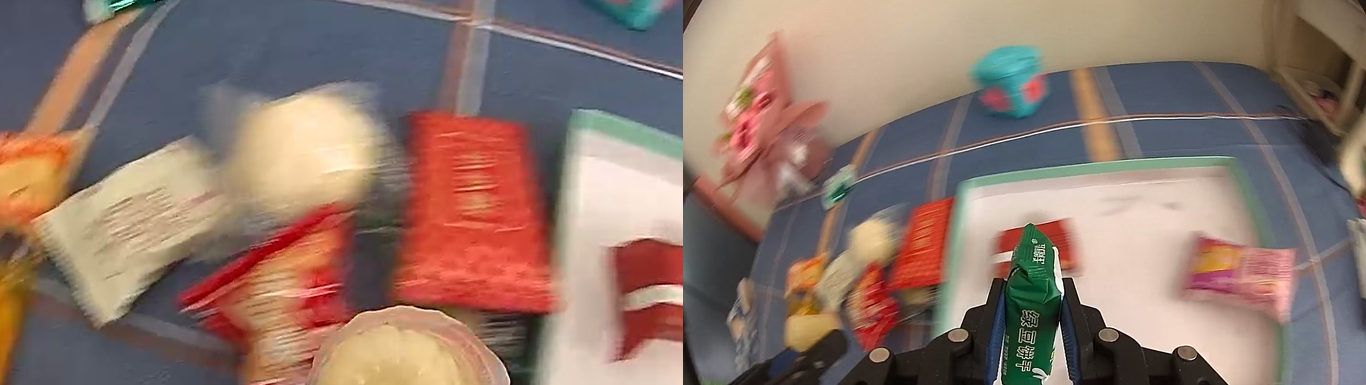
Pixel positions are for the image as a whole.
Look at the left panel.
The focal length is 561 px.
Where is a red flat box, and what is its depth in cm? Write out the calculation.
Position in the image: (473, 208)
Edges: (406, 206), (548, 220)
Size in pixels = √((548 − 406)² + (220 − 206)²) = 143 px
True size ≈ 6.0 cm
Depth = focal length × true size / size in pixels = 561 × 6.0 / 143 = 23.5 cm
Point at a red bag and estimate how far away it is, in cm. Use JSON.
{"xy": [285, 299], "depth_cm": 19.1}
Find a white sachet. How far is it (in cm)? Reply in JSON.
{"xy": [128, 228], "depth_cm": 21.5}
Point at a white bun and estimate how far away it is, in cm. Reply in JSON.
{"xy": [305, 154], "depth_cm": 21.9}
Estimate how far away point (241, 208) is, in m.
0.223
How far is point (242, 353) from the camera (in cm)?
22.3
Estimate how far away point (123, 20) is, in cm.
30.3
